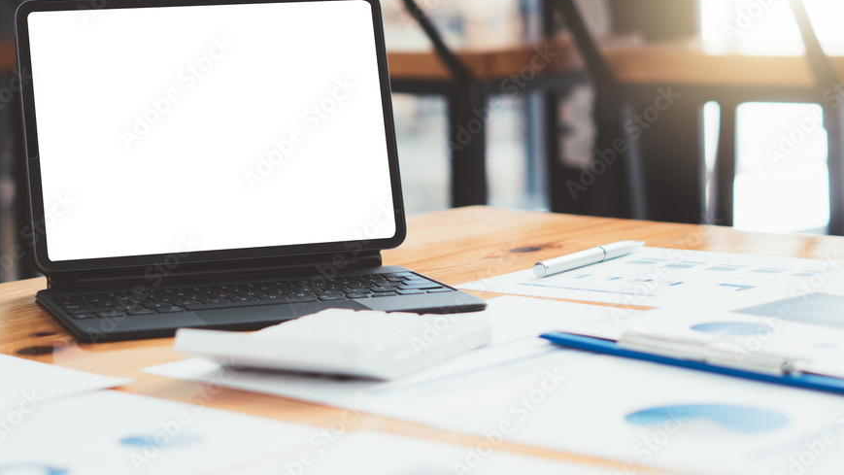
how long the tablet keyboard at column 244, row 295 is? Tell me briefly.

28 cm end to end.

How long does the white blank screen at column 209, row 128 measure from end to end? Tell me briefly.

Probably 26 cm.

